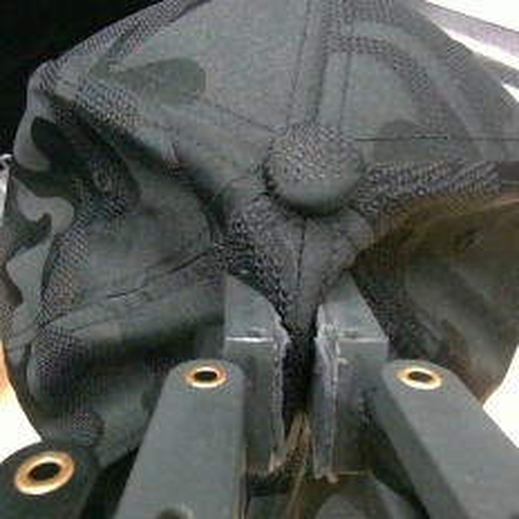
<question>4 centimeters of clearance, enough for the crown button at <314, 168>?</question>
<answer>yes</answer>
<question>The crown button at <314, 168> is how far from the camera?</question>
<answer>The crown button at <314, 168> sits about 101 millimeters away.</answer>
